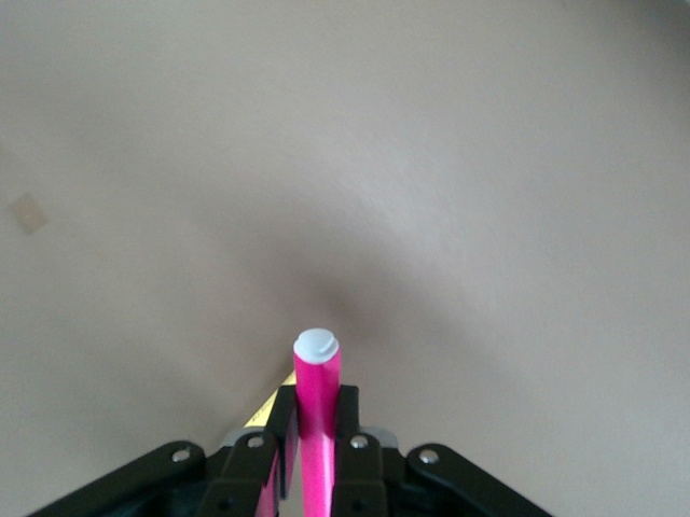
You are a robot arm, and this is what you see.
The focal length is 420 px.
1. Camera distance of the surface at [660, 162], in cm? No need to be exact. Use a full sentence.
The surface at [660, 162] lies at roughly 31 centimeters from the camera.
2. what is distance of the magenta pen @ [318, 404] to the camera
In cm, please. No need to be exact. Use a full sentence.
In this image, the depth of the magenta pen @ [318, 404] is roughly 14 centimeters.
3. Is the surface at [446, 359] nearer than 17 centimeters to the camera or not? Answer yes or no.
No
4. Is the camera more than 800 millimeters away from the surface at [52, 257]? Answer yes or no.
No
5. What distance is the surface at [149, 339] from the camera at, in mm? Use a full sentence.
Seen from the camera, the surface at [149, 339] lies at a depth of 343 millimeters.
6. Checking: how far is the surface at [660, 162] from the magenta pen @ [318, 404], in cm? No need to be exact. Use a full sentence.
A straight line from the surface at [660, 162] to the magenta pen @ [318, 404] would be 32 centimeters long.
